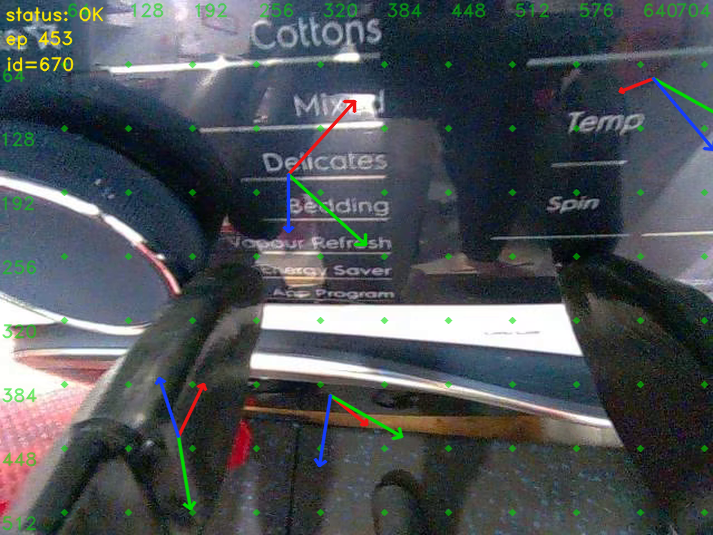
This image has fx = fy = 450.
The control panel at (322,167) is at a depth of 8.1 cm.
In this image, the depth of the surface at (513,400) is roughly 19.6 cm.
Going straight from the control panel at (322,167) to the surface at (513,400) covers 15.7 cm.
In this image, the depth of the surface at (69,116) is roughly 7.6 cm.
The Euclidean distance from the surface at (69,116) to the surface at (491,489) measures 70.0 cm.
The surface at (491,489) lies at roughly 63.4 cm from the camera.
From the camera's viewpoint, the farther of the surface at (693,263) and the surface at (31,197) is the surface at (693,263).
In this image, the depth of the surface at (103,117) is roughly 7.6 cm.
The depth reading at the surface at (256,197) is 8.8 cm.
